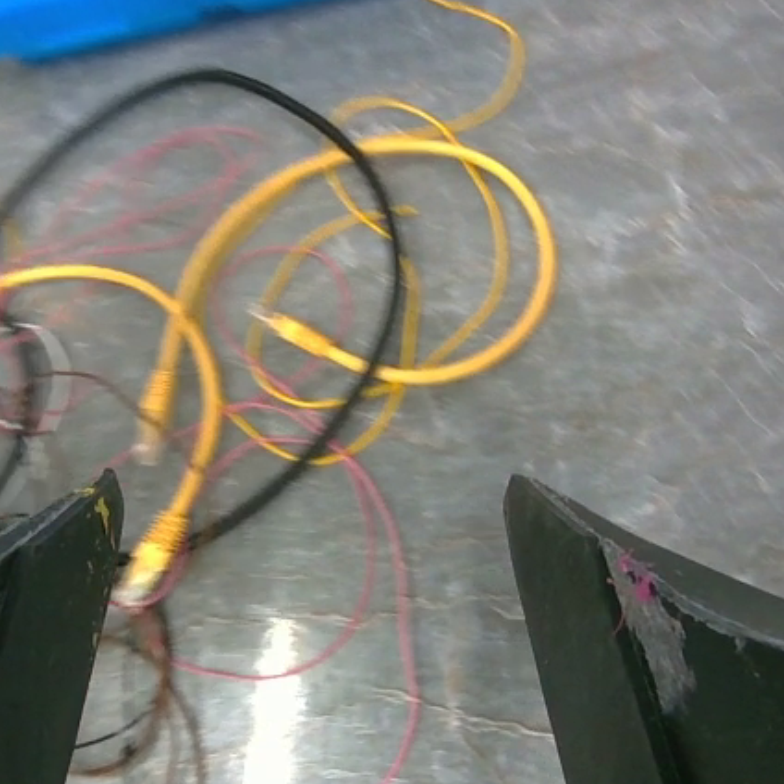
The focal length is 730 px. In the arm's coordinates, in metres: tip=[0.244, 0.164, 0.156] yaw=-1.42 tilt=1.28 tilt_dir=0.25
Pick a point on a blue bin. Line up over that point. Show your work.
Blue bin: pixel (6, 4)
Spot straight below the gripper: (426, 591)
Error right in the picture ≈ -0.206 m
Error up in the picture ≈ 0.317 m
Picture right, in the arm's axes = (cos(yaw), sin(yaw)) = (cos(-1.42), sin(-1.42)) = (0.150, -0.989)
Picture up, in the arm's axes = (-sin(yaw), cos(yaw)) = (0.989, 0.150)
Move = error right · picture right + error up · picture up = -0.206 · (0.150, -0.989) + 0.317 · (0.989, 0.150) = (0.283, 0.251) m
Goal = tip + move = (0.244, 0.164) + (0.283, 0.251) = (0.527, 0.415) m
Distance to move = √(0.283² + 0.251²) = 0.378 m
Lined up before moving (within 0.02 m)? 0.378 ≥ 0.02, so no
